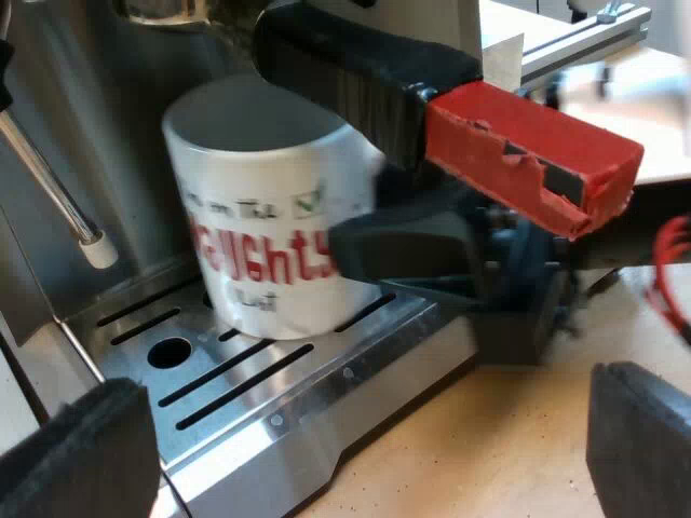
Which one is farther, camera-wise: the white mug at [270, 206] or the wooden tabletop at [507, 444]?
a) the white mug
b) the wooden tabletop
b) the wooden tabletop
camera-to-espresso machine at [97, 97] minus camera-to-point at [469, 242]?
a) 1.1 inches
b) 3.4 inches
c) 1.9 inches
c) 1.9 inches
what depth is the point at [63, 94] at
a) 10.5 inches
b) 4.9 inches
a) 10.5 inches
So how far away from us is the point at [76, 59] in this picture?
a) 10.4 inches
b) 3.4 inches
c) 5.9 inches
a) 10.4 inches
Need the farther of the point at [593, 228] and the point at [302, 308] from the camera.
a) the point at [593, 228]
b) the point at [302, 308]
b) the point at [302, 308]
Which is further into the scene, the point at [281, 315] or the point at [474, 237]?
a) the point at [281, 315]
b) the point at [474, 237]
a) the point at [281, 315]
